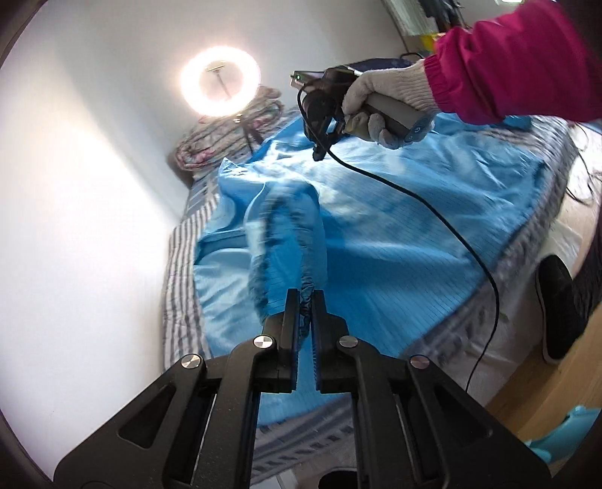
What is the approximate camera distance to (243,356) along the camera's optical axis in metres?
0.069

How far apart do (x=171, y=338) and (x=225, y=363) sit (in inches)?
16.80

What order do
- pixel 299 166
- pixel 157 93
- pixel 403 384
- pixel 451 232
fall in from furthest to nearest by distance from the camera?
pixel 157 93
pixel 299 166
pixel 451 232
pixel 403 384

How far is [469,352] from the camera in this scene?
16.3cm

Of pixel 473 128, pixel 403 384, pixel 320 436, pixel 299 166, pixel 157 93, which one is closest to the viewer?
pixel 403 384

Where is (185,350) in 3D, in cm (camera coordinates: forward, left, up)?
(35.0, 21.0, -20.0)

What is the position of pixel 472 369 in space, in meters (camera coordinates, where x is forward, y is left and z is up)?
(0.150, -0.162, -0.123)

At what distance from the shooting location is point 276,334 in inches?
3.44

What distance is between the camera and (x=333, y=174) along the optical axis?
42.0 cm

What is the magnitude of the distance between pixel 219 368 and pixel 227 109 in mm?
927

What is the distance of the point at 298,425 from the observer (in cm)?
18.7

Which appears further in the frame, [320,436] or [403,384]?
[320,436]

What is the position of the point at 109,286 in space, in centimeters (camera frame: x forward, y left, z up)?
(35.0, 39.4, -9.5)

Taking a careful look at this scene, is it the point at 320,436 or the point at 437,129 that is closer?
the point at 320,436

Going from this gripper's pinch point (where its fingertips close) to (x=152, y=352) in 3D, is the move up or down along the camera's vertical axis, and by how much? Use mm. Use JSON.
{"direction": "down", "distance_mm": 188}

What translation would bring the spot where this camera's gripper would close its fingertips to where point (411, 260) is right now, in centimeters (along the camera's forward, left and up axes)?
(10.7, -12.1, 1.2)

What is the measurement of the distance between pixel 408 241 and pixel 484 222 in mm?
103

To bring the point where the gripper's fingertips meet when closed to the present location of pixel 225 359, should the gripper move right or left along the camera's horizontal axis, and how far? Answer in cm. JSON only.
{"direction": "left", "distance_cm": 2.6}

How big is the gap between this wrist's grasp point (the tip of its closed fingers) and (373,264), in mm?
154

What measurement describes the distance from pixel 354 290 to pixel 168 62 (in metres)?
1.987

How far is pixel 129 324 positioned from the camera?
1.131ft

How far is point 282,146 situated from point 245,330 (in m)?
0.566

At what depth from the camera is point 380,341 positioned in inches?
8.14

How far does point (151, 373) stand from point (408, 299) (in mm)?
441

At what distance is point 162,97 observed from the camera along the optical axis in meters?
1.277

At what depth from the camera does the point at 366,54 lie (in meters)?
1.695

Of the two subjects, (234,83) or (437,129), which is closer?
(437,129)
